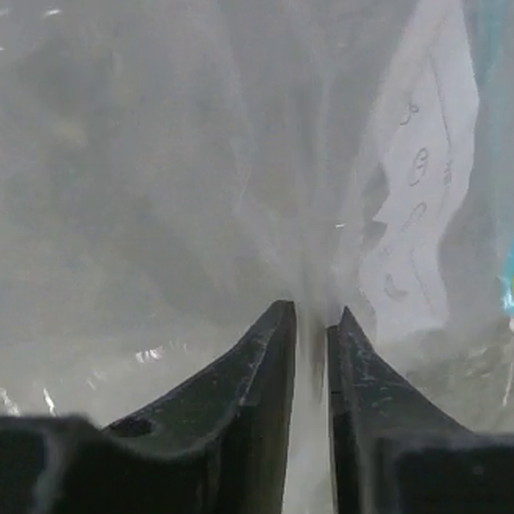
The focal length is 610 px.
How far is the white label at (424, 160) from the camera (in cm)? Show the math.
Real span ≈ 16.0 cm
Edge pixels: (396, 339), (450, 7)
Apparent span = sqrt((450 - 396)^2 + (339 - 7)^2) = 336 px
Distance from the camera = focal length * real span / apparent span = 610 * 16.0 / 336 = 29.0 cm
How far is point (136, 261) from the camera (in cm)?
26.2
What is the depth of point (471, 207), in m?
0.303
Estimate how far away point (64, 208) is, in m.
0.251
